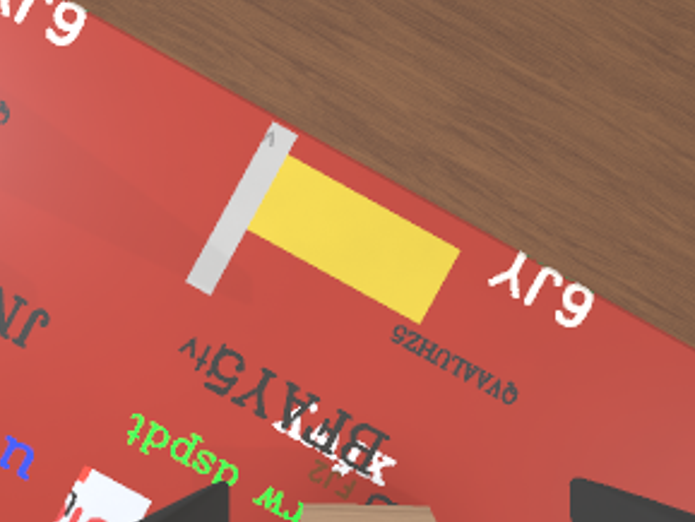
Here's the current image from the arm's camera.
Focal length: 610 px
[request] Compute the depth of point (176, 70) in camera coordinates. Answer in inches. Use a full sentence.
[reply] The estimated depth of point (176, 70) from the camera is 11.2 inches.
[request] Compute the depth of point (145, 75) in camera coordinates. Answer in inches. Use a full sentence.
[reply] The estimated depth of point (145, 75) from the camera is 11.2 inches.
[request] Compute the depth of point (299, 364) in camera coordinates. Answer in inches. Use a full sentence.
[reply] The estimated depth of point (299, 364) from the camera is 10.8 inches.
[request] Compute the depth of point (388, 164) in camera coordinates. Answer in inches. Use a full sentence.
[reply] The estimated depth of point (388, 164) from the camera is 45.0 inches.
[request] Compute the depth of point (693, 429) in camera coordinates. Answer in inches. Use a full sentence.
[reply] The estimated depth of point (693, 429) from the camera is 10.7 inches.
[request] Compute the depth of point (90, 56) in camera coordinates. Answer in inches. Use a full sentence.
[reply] The estimated depth of point (90, 56) from the camera is 11.2 inches.
